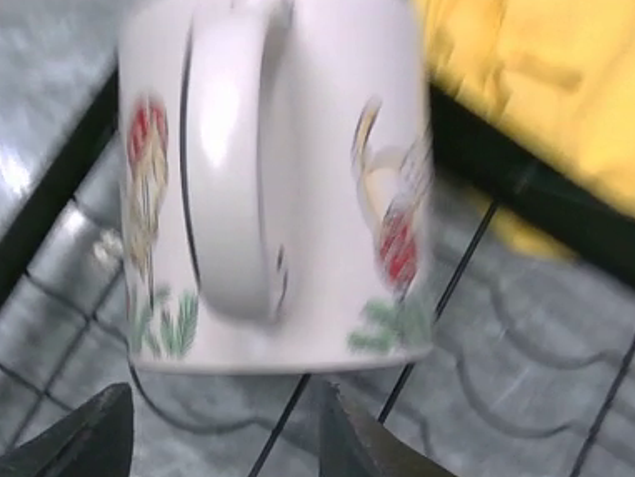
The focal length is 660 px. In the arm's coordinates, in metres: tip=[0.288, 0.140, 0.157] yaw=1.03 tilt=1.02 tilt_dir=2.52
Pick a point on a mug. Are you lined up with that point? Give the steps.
Mug: at (275, 117)
Going straight down, the gripper lands at: (196, 404)
Offset right in the image ~ 0.014 m
Offset up in the image ~ 0.072 m
Image right, in the arm's axes = (cos(yaw), sin(yaw)) = (cos(1.03), sin(1.03)) = (0.515, 0.857)
Image up, in the arm's axes = (-sin(yaw), cos(yaw)) = (-0.857, 0.515)
Move = offset right * image right + offset up * image up = 0.014 * (0.515, 0.857) + 0.072 * (-0.857, 0.515) = (-0.054, 0.049) m
Target = tip + move = (0.288, 0.140) + (-0.054, 0.049) = (0.234, 0.189) m
Length of the move = sqrt((-0.054)**2 + 0.049**2) = 0.073 m
Lined up (within 0.02 m)? 0.073 >= 0.02, so no
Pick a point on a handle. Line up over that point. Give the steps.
Handle: at (242, 279)
Going straight down, the gripper lands at: (196, 404)
Offset right in the image ~ 0.005 m
Offset up in the image ~ 0.029 m
Image right, in the arm's axes = (cos(yaw), sin(yaw)) = (cos(1.03), sin(1.03)) = (0.515, 0.857)
Image up, in the arm's axes = (-sin(yaw), cos(yaw)) = (-0.857, 0.515)
Move = offset right * image right + offset up * image up = 0.005 * (0.515, 0.857) + 0.029 * (-0.857, 0.515) = (-0.022, 0.019) m
Target = tip + move = (0.288, 0.140) + (-0.022, 0.019) = (0.266, 0.159) m
Length of the move = sqrt((-0.022)**2 + 0.019**2) = 0.029 m
Lined up before moving (within 0.02 m)? 0.029 >= 0.02, so no
